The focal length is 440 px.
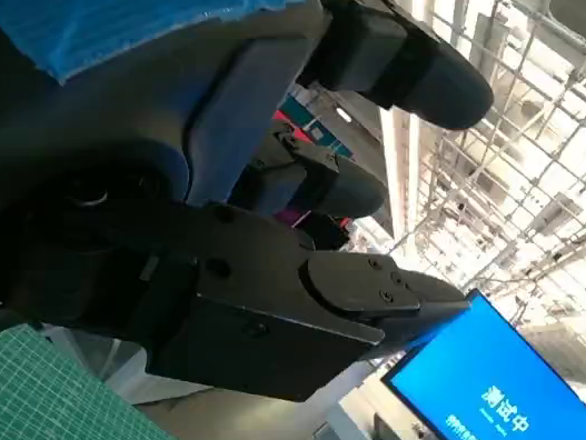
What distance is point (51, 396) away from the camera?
0.390 metres

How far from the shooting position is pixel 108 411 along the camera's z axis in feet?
1.424

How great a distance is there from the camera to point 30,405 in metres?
0.363

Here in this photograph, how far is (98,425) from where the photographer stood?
0.407 meters

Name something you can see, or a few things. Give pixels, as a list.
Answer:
- blue screen (502, 413)

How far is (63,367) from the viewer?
434 mm

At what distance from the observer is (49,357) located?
42.6 cm

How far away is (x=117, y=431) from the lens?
421 mm

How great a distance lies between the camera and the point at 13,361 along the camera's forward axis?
0.386 m
